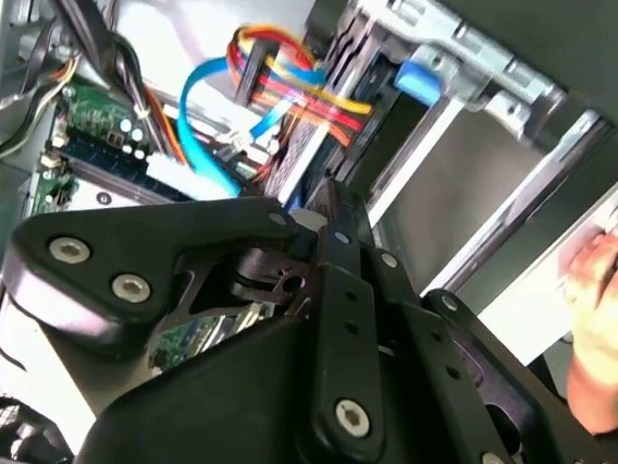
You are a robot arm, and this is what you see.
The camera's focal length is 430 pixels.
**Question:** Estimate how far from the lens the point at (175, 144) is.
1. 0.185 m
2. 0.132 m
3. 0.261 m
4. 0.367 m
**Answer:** 3.

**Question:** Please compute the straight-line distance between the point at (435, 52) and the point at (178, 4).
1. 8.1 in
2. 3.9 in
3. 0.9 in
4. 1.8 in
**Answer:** 1.

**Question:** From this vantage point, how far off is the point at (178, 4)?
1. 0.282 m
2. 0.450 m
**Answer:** 1.

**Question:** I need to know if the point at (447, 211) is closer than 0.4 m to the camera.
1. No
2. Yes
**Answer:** 2.

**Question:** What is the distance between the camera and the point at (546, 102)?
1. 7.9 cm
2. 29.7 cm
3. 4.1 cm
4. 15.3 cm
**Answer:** 4.

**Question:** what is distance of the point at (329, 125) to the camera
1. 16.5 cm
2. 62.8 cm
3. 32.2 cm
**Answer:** 1.

